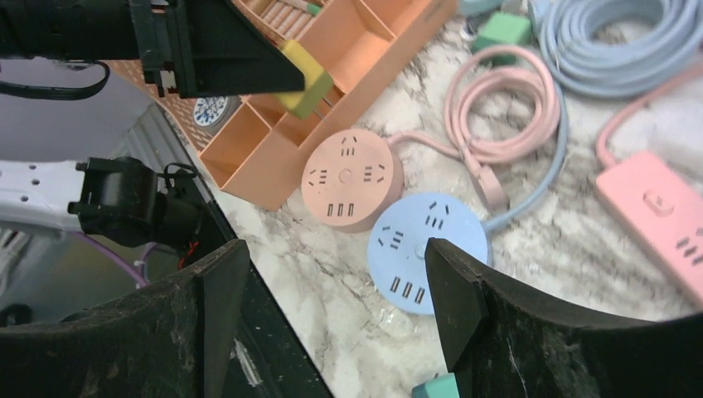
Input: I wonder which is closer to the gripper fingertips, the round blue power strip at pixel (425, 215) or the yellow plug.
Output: Go with the yellow plug.
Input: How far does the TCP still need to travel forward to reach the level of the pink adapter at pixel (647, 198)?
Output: About 7.8 centimeters, forward only.
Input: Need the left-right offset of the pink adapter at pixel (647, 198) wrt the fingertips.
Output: Close to 21.5 centimeters to the right.
